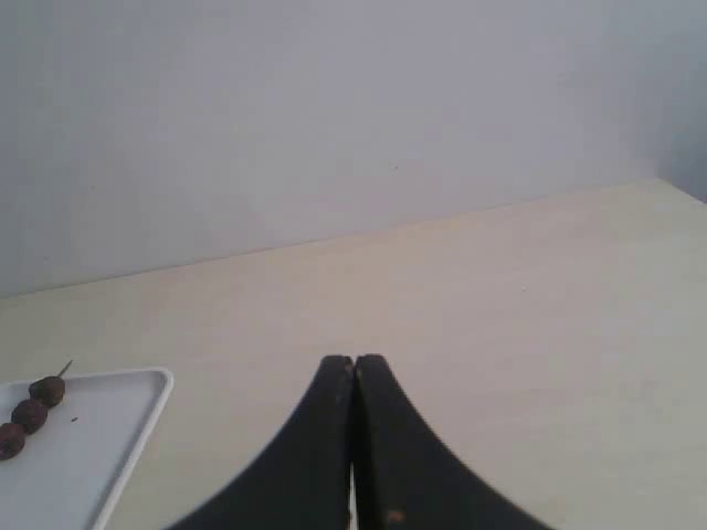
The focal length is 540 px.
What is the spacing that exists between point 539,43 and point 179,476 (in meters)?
0.55

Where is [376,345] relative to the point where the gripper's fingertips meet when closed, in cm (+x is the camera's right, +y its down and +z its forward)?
(2.1, 5.9, 37.5)

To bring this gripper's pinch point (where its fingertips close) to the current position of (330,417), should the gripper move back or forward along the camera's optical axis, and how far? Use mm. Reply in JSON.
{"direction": "back", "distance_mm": 32}

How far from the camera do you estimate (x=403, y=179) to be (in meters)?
0.67

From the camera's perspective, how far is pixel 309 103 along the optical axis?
2.014 feet

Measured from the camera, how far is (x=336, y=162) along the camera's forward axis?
2.141 ft

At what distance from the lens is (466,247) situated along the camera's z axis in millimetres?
628

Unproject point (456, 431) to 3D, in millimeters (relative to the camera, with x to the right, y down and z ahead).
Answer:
(76, 135, 392)

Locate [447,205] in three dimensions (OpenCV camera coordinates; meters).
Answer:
(0.124, -0.048, 0.695)

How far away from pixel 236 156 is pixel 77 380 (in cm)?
28.9

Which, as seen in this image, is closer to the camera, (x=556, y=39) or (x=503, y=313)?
(x=503, y=313)

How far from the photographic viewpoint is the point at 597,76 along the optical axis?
2.046ft

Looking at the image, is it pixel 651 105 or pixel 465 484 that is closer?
pixel 465 484

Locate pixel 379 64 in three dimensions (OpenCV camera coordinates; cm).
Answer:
(3.1, -19.6, 59.7)

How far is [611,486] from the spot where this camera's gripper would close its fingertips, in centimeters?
29.1

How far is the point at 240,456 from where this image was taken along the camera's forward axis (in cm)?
40.4

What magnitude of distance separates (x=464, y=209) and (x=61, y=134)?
482mm

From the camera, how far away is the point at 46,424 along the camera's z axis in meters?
0.47

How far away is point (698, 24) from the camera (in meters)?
0.60

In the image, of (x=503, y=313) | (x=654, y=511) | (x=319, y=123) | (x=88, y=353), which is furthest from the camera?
(x=319, y=123)

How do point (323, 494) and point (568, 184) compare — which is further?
point (568, 184)

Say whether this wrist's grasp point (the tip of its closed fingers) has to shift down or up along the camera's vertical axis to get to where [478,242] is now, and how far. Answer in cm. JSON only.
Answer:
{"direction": "up", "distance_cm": 3.5}

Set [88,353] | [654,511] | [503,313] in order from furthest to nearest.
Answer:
[88,353], [503,313], [654,511]

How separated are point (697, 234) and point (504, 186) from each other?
21.3 cm

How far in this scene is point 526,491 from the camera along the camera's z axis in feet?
1.12

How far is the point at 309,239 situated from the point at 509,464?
0.41 meters

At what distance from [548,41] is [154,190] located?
0.48 metres
